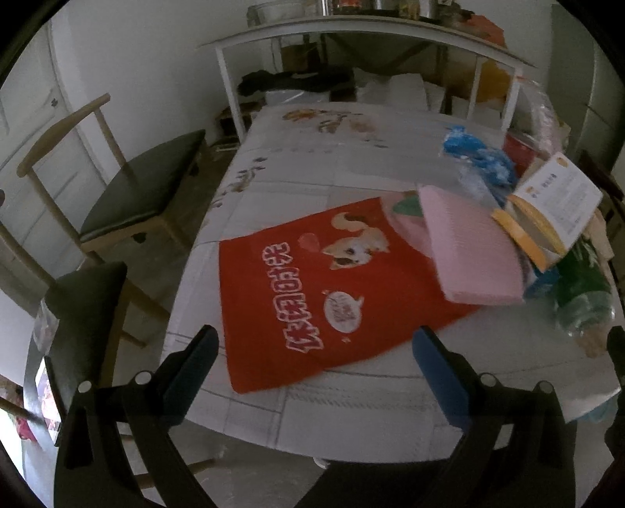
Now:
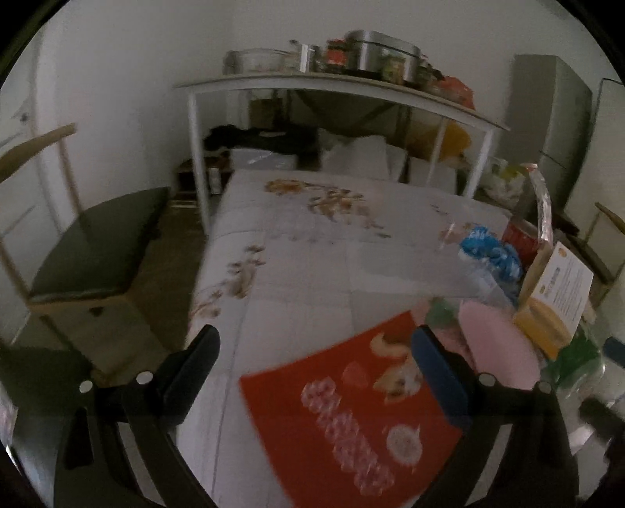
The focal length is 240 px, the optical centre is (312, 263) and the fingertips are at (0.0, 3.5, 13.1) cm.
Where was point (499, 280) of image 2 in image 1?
[489, 184]
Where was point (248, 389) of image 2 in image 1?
[223, 250]
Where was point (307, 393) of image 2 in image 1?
[266, 252]
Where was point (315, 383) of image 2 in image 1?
[274, 245]
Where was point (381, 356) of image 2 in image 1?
[338, 228]
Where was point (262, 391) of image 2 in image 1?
[233, 250]
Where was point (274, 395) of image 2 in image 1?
[241, 253]
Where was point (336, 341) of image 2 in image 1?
[303, 216]
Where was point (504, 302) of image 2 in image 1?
[492, 205]
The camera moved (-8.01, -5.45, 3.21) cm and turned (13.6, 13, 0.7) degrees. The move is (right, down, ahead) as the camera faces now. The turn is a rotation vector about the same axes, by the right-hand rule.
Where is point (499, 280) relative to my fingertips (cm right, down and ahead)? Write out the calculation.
Same point in image 1: (489, 184)
Lens distortion: too large to triangulate
Depth by eye ≈ 21.7 cm
Right of the camera ≈ 21.8 cm
Down from the camera ≈ 2.0 cm
From the fingertips = (right, down, depth) − fingertips = (21.8, 2.0, 21.7) − (0.0, 3.5, 13.1) = (21.8, -1.5, 8.6) cm
If I closed now, would that point be between the fingertips? no
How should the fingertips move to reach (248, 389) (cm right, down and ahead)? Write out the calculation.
Same point in image 1: (223, 250)
Lens distortion: significant, but it mostly cancels in the depth
Without the rotation = (223, 250) rotated by (-13.6, -13, -0.7) degrees = (152, 311)
Disparity in x = 152 − 248 = -96 px
Pixels from centre = 152 − 312 = -160 px
Depth = (focal length × move right − pixels from centre × move ahead) / disparity = (240 × (-8.01) − (-160) × 3.21) / (-96) = (-1922.4 − (-513.6)) / (-96) = -1408.8 / (-96) = 14.7 cm
Right of the camera ≈ -4.5 cm
Down from the camera ≈ 8.8 cm
From the fingertips = (right, down, depth) − fingertips = (-4.5, 8.8, 14.7) − (0.0, 3.5, 13.1) = (-4.5, 5.3, 1.6) cm
If I closed now, would that point be between the fingertips? no
